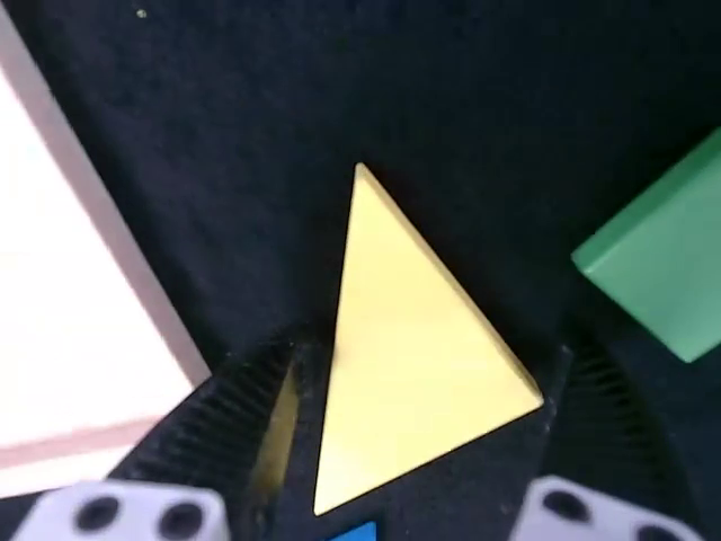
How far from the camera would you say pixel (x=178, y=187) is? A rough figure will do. 11 centimetres.
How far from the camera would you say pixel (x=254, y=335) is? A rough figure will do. 13 centimetres.
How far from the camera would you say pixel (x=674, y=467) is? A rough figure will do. 8 centimetres.
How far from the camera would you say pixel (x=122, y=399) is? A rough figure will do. 13 centimetres.
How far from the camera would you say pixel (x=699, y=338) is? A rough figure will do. 11 centimetres.
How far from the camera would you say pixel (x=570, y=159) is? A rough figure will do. 10 centimetres.
